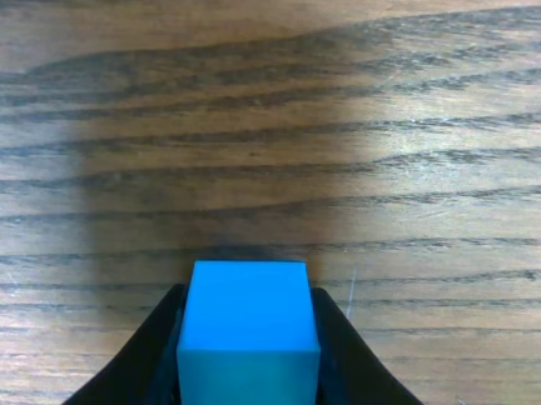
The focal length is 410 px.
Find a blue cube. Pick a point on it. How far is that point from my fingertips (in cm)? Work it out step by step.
Where the fingertips would meet: at (247, 310), depth: about 9.9 cm
Blue cube: at (249, 348), depth: about 7.0 cm
Forward = object depth - fingertip depth = 7.0 - 9.9 = -2.9 cm
Right of the fingertips: about 0.0 cm
Down from the fingertips: about -0.2 cm
Straight-line distance = sqrt(forward^2 + right^2 + down^2) = sqrt((-2.9)^2 + 0.0^2 + (-0.2)^2) = 2.9 cm
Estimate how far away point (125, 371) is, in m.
0.061
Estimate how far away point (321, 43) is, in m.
0.075
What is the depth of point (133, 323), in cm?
10.5
